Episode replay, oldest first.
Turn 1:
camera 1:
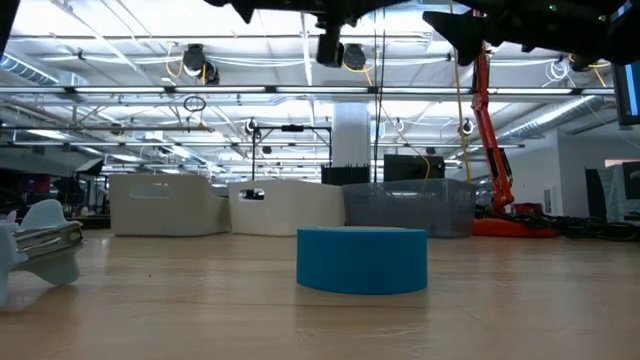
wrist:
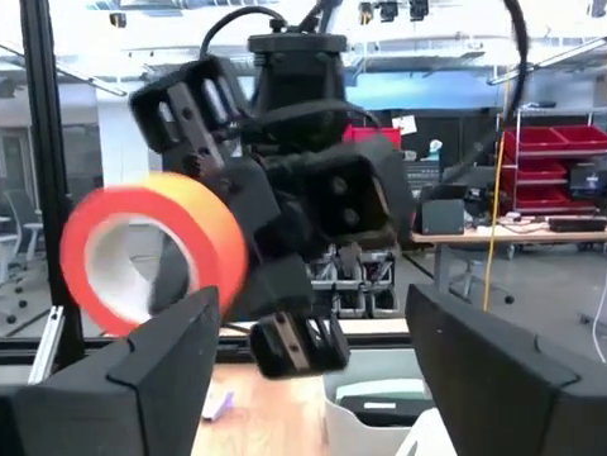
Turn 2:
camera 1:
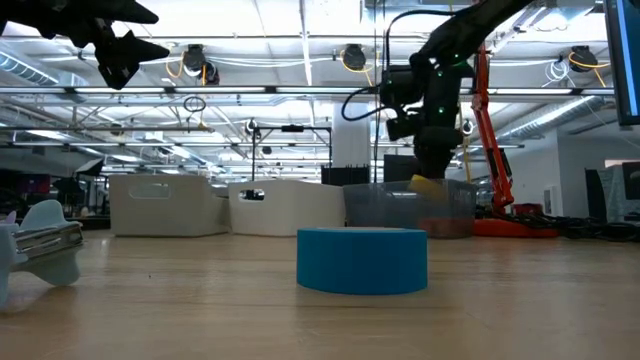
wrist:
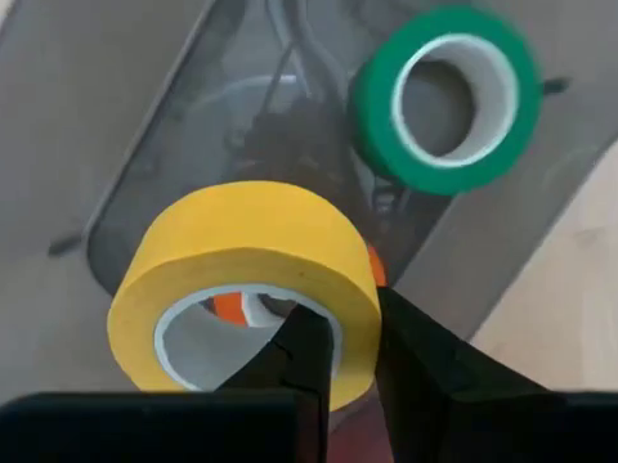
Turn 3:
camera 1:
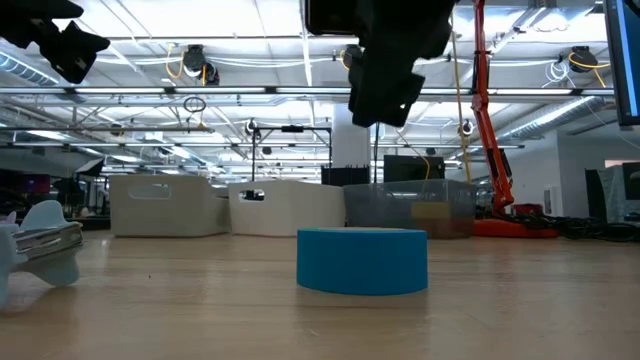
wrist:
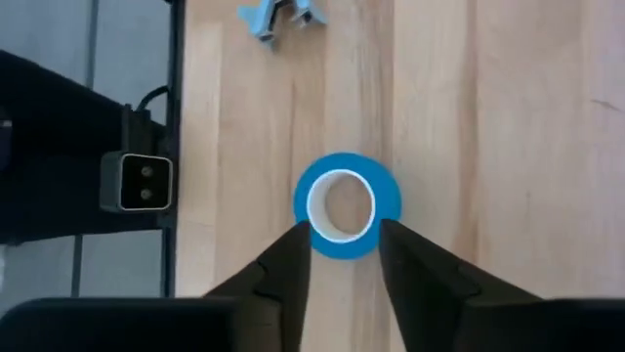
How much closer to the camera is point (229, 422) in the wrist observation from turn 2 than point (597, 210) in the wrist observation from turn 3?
0.4ft

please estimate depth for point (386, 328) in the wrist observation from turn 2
approx. 0.3ft

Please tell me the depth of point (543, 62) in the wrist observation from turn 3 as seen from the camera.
approx. 0.5ft

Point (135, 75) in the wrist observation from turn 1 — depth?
approx. 14.4ft

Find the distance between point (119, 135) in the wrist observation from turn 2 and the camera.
approx. 0.5ft

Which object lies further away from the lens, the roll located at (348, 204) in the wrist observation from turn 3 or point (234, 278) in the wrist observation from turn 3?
the roll located at (348, 204) in the wrist observation from turn 3

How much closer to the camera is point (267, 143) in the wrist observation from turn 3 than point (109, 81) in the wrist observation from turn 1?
14.1ft

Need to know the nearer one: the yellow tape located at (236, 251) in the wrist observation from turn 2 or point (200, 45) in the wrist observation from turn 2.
the yellow tape located at (236, 251) in the wrist observation from turn 2

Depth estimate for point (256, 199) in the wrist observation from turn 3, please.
approx. 0.8ft

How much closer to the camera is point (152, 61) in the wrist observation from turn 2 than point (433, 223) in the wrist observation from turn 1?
7.3ft

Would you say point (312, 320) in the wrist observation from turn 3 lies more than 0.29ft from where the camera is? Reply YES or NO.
YES

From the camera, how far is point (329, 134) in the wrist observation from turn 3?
approx. 0.7ft

